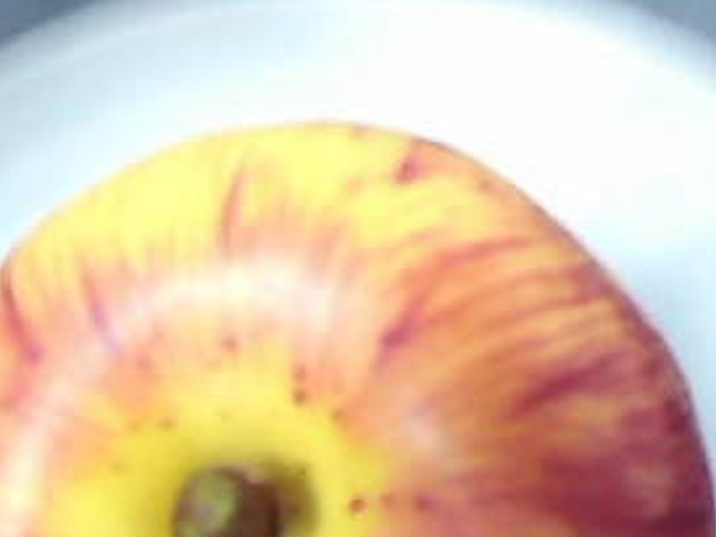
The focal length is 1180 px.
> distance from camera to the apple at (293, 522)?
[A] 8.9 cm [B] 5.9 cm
A
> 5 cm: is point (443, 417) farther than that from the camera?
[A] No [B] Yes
B
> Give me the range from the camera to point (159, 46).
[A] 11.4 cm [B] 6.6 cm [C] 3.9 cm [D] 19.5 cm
D
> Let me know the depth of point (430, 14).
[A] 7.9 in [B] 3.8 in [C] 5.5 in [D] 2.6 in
A
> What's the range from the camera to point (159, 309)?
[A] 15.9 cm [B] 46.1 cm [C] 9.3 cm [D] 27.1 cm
C
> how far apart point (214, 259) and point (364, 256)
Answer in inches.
0.5 in
